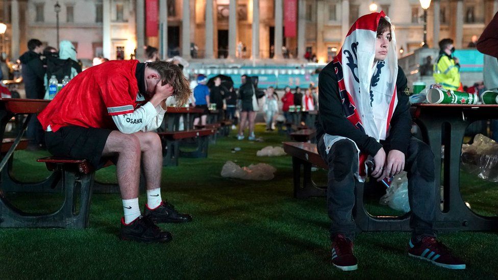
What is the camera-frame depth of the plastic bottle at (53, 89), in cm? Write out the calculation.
Edges: (53, 75), (51, 99)
Real size across the line of sight ~ 29.4 cm
Apparent size = sqrt((53 - 51)**2 + (99 - 75)**2) = 24 px
Focal length ~ 550 px
Distance = focal length * real size / apparent size = 550 * 29.4 / 24 = 673.8 cm
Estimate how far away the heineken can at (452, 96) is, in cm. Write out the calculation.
Edges: (426, 96), (478, 97)
Real size across the line of sight ~ 36.0 cm
Apparent size = sqrt((478 - 426)**2 + (97 - 96)**2) = 52 px
Distance = focal length * real size / apparent size = 550 * 36.0 / 52 = 380.8 cm
